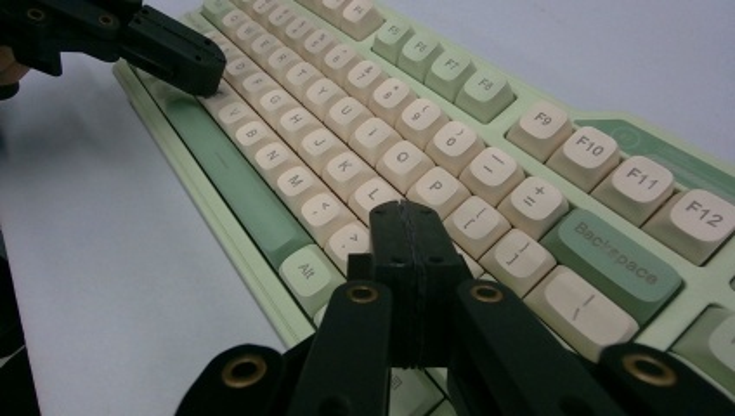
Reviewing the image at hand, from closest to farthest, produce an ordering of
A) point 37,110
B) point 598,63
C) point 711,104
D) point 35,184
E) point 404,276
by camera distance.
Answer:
point 404,276 < point 711,104 < point 598,63 < point 35,184 < point 37,110

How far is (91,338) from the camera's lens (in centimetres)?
16.4

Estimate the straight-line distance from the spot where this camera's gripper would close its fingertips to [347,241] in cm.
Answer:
2.9

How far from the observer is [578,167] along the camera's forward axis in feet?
0.427

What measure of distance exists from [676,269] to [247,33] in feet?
0.738

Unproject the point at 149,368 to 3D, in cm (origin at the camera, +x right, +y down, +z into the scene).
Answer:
(-8.9, 6.6, 15.3)

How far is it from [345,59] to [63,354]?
0.182 m

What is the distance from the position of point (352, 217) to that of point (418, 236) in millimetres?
65

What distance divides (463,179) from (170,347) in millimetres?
138

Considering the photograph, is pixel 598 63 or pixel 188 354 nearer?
pixel 188 354

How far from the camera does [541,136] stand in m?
0.137

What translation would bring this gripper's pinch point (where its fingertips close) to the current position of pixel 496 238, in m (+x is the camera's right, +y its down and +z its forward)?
(0.035, 0.004, 0.016)

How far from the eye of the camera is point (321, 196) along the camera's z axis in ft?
0.486

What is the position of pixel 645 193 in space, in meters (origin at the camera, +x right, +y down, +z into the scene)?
(0.088, -0.005, 0.119)

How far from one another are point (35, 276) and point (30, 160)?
0.092 m

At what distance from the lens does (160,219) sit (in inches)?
7.61

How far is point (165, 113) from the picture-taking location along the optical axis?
19.6 cm

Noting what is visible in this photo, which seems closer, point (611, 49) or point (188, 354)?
point (188, 354)

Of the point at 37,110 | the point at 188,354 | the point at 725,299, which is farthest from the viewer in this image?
the point at 37,110

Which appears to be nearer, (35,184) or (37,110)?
(35,184)

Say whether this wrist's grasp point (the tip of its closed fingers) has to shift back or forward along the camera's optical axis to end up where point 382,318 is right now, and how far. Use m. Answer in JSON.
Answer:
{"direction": "back", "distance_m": 0.052}

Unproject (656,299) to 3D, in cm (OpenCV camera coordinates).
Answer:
(8.2, 2.6, 10.5)

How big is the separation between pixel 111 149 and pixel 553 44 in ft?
0.881

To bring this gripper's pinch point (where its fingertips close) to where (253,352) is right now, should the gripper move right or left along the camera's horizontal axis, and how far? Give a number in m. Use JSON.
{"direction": "left", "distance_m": 0.026}

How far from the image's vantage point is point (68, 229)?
0.655ft

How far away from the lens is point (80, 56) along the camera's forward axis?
0.951ft

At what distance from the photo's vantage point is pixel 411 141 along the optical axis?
158 millimetres
